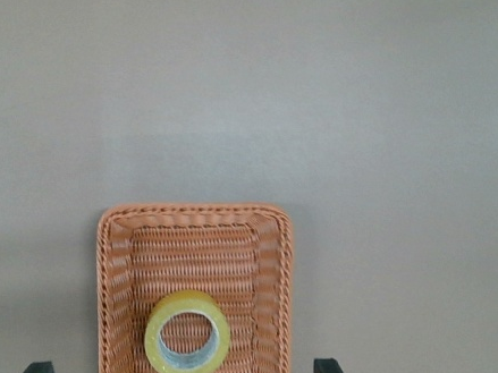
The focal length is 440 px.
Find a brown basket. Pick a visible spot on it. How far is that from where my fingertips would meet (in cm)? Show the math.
Where the fingertips would meet: pixel (184, 367), depth ≈ 16.4 cm
Brown basket: pixel (225, 251), depth ≈ 60.6 cm
Ahead = object depth - fingertip depth = 60.6 - 16.4 = 44.2 cm
Right of the fingertips ≈ 2.7 cm
Down from the fingertips ≈ -0.1 cm
Distance = √(ahead² + right² + down²) = √(44.2² + 2.7² + (-0.1)²) = 44.3 cm
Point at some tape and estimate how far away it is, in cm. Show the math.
Pixel: (186, 367)
Edges: (145, 336), (229, 336)
Size in pixels = 229 - 145 = 84 px
Real size ≈ 10.8 cm
Depth = focal length × real size / size in pixels = 440 × 10.8 / 84 = 56.6 cm
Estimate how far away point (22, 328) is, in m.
0.593
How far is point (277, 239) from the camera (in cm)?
56.6
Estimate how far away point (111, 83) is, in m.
0.583
